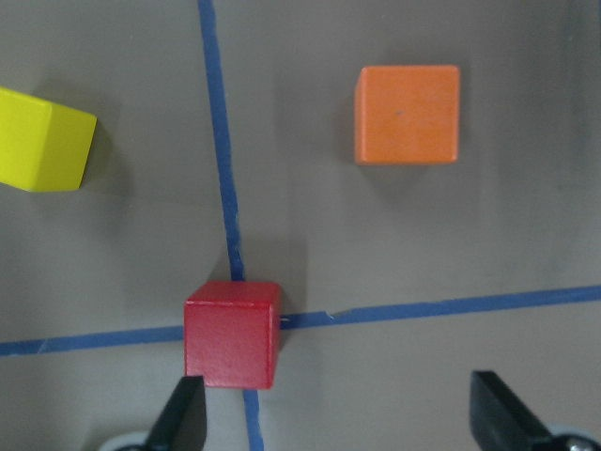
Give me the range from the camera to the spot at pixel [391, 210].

Depth: 0.241 meters.

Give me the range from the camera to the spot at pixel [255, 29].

Depth: 0.232 meters.

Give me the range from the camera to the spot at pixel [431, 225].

Depth: 0.242 meters.

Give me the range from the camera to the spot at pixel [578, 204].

Depth: 0.239 meters.

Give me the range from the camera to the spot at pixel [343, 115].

Depth: 0.236 meters.

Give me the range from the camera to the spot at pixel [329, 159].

Depth: 0.239 meters.

